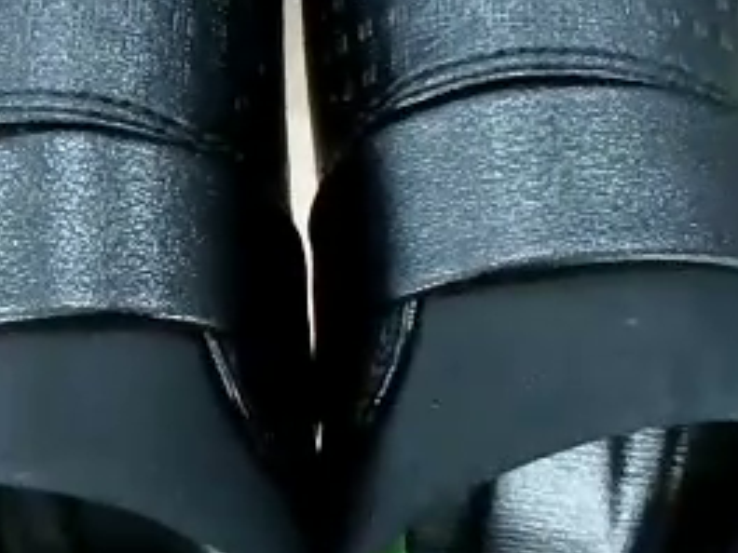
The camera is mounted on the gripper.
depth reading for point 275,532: 4.3 in.
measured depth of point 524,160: 4.3 in.
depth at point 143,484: 4.0 in.
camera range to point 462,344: 4.3 in.
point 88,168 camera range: 4.1 in.
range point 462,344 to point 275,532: 1.2 in.
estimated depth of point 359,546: 4.3 in.
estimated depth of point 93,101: 4.2 in.
